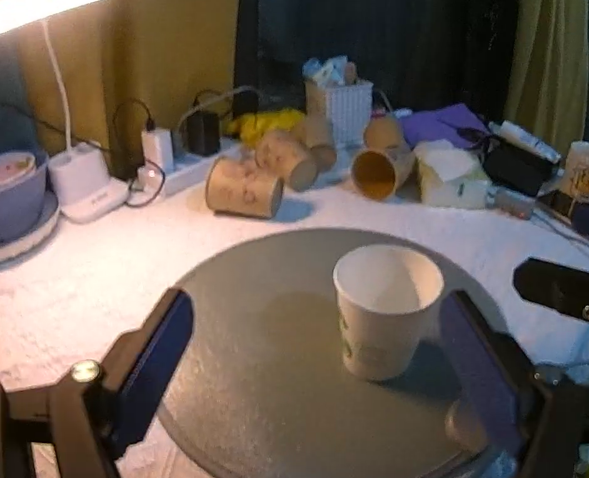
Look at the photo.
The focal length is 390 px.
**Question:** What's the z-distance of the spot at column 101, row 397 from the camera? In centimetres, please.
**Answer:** The depth is 7 cm.

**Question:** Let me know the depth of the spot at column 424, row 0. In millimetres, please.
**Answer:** 967 mm.

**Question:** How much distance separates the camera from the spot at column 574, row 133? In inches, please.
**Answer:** Depth: 38 in.

